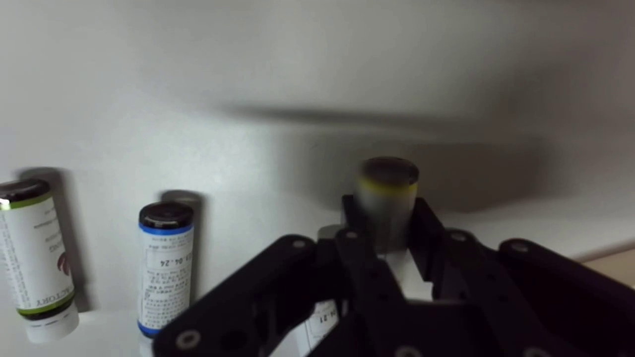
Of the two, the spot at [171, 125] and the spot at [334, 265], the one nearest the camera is the spot at [334, 265].
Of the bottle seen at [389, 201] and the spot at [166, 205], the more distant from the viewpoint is the spot at [166, 205].
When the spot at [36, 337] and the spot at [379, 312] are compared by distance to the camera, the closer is the spot at [379, 312].
